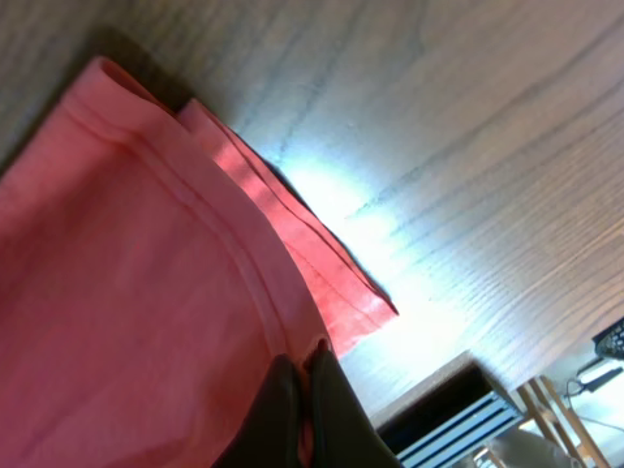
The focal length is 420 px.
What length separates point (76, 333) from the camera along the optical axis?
179 mm

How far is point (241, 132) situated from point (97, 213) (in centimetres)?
6.3

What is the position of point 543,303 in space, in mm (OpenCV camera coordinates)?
(148, 44, 272)

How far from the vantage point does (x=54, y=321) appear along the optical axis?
176 millimetres

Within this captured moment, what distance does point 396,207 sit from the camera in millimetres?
201

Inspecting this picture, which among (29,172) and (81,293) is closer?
(29,172)

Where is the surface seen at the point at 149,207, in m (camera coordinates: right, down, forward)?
(-0.061, -0.010, 0.157)

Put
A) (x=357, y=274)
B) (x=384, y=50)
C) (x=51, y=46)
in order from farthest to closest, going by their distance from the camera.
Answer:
(x=357, y=274) > (x=384, y=50) > (x=51, y=46)

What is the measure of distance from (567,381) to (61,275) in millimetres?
2211

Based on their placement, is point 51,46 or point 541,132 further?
point 541,132

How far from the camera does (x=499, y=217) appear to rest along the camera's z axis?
0.221m

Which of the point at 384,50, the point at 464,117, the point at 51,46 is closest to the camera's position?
the point at 51,46

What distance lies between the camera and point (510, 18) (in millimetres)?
164

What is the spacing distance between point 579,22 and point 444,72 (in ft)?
0.195

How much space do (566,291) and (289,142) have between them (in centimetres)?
21.2

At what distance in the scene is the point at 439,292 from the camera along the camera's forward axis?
241 mm

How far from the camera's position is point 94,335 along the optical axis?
0.589 ft

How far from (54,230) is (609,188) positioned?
0.270 m

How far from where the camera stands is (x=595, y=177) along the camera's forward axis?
8.78 inches

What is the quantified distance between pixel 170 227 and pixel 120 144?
0.113ft

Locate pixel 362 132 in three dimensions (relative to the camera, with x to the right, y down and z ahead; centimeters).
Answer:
(2.1, -4.2, 17.4)

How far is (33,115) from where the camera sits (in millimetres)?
139
